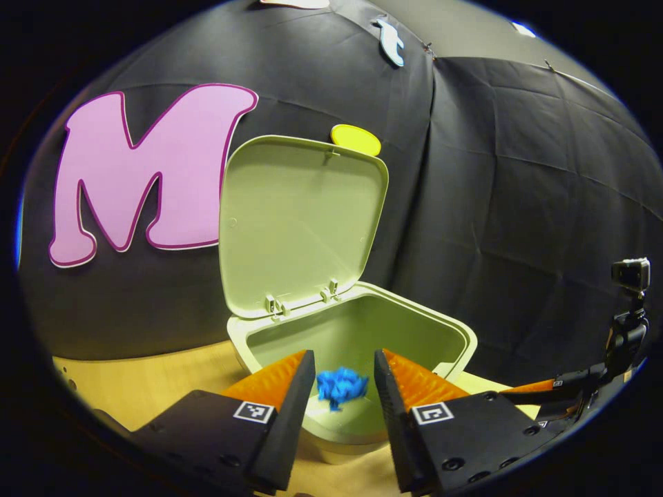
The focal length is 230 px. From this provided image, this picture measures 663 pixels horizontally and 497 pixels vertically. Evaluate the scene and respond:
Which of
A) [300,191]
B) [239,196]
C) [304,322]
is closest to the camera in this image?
[239,196]

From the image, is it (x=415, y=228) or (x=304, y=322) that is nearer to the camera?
(x=304, y=322)

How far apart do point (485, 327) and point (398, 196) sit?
61.1cm

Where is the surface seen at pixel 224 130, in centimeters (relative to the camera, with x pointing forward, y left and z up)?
(27.2, 17.1, 21.2)

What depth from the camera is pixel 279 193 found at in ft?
0.598

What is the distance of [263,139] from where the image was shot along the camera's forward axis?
0.481 feet

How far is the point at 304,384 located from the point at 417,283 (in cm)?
76.3

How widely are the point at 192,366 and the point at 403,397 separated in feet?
1.705

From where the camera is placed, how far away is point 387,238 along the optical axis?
70.1cm

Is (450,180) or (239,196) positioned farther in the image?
(450,180)

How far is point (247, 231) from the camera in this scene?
7.01 inches

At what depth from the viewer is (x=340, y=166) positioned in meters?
0.209

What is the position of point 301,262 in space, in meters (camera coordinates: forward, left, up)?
(0.229, 0.032, -0.017)

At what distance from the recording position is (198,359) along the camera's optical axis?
1.300 ft

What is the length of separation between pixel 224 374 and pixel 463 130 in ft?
3.442

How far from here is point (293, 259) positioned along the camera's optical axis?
22.2cm

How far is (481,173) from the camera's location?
1.807 ft

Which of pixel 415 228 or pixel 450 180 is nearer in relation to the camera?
pixel 450 180

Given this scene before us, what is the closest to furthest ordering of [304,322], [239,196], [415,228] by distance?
[239,196] < [304,322] < [415,228]

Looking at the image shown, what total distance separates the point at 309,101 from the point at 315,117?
0.043 metres

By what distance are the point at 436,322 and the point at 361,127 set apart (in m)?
0.477

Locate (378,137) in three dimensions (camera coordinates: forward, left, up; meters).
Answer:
(0.493, -0.115, 0.326)

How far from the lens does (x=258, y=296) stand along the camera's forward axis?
20.9 cm
